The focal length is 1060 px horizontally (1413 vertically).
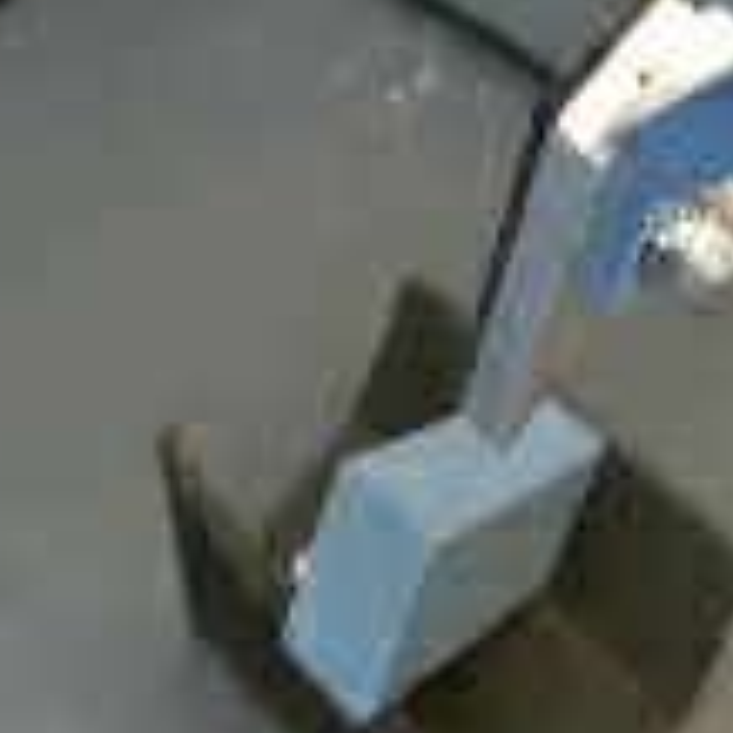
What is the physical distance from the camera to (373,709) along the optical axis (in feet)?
0.796

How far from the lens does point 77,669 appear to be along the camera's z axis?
12.54 inches

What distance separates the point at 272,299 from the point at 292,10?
13.1 cm

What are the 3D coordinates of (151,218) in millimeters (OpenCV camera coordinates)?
(-85, -44, 410)

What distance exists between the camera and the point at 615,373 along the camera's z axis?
377 mm

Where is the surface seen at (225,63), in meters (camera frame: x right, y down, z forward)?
(-0.062, -0.099, 0.455)

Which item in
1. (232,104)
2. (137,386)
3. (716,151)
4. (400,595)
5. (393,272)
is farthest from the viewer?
(232,104)

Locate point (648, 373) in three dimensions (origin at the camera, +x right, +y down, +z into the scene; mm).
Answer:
(94, 1, 377)

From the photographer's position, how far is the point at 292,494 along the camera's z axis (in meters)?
0.342

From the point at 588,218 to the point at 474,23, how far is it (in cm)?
35.6

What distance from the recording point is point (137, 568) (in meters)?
0.337

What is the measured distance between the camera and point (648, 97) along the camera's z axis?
10.7 cm

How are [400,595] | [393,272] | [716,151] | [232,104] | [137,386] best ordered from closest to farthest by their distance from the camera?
1. [716,151]
2. [400,595]
3. [137,386]
4. [393,272]
5. [232,104]

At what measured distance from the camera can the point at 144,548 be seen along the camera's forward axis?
34.0 cm

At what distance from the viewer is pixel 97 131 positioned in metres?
0.435

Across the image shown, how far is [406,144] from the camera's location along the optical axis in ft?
1.413

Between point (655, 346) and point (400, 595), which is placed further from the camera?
point (655, 346)

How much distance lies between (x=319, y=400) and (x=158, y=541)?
6.8 cm

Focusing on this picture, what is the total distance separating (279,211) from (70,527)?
12.8cm

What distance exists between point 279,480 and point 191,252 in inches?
3.43

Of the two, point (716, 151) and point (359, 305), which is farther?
point (359, 305)

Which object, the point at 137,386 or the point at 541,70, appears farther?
the point at 541,70

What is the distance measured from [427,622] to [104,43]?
0.970ft
